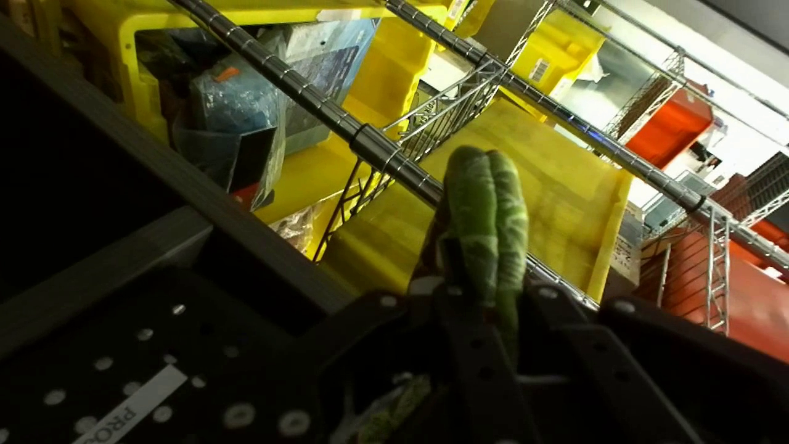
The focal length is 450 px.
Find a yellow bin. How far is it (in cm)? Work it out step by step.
Location: (563, 44)
Opposite edges: (531, 34), (582, 71)
Apparent size = sqrt((582 - 531)^2 + (71 - 34)^2) = 63 px
True size ≈ 24.6 cm
Distance = focal length * true size / apparent size = 450 * 24.6 / 63 = 175.7 cm
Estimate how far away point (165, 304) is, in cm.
24.2
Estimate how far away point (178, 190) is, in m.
0.29
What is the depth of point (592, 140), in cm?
61.9
